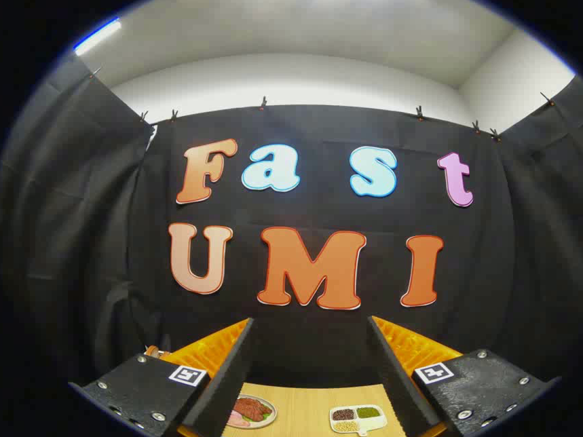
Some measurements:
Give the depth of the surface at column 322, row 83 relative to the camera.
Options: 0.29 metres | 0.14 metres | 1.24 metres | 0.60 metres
1.24 metres
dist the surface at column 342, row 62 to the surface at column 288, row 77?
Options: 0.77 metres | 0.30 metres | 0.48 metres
0.48 metres
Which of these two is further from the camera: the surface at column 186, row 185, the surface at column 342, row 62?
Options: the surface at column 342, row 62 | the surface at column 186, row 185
the surface at column 342, row 62
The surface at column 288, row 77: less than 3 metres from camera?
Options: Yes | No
Yes
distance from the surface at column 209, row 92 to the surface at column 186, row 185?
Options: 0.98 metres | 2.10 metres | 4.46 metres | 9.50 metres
0.98 metres
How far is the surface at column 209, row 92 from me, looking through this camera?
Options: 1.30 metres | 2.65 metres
1.30 metres
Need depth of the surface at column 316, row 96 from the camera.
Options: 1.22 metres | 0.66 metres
1.22 metres
